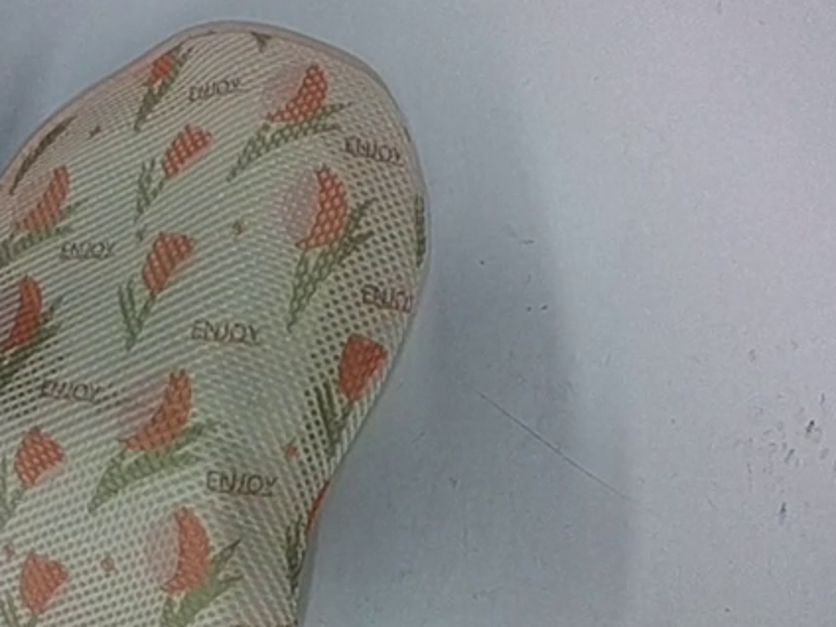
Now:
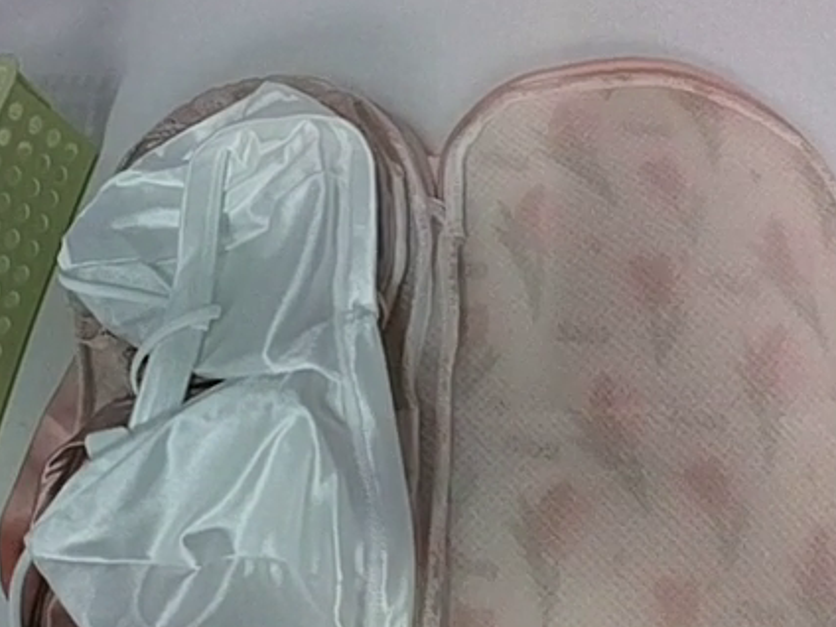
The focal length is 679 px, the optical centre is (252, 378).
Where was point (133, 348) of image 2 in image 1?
out of view
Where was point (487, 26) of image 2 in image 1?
[141, 45]
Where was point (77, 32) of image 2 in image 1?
out of view
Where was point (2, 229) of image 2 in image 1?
out of view
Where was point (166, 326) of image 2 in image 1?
out of view
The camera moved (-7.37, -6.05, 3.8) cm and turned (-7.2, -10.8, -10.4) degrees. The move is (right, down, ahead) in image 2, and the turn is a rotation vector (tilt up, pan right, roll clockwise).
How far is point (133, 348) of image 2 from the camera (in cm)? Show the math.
In image 1: out of view, so can't triangulate
Depth by eye ≈ 26.5 cm
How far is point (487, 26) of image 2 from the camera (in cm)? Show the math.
In image 1: (141, 45)
Lens distortion: too large to triangulate
Depth by eye ≈ 28.1 cm
